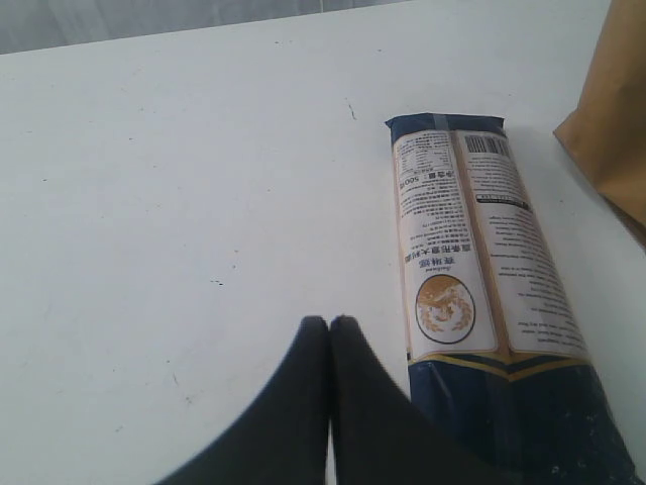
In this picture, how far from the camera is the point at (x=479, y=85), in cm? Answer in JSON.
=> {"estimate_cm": 48.8}
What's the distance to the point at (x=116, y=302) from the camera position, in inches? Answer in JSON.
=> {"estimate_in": 12.5}
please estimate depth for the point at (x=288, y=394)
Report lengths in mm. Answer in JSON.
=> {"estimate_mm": 82}
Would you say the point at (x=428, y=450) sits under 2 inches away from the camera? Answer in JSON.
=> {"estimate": false}
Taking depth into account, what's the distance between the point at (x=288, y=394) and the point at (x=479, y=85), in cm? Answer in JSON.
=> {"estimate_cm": 46.6}
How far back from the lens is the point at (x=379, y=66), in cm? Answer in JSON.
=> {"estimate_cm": 53.6}
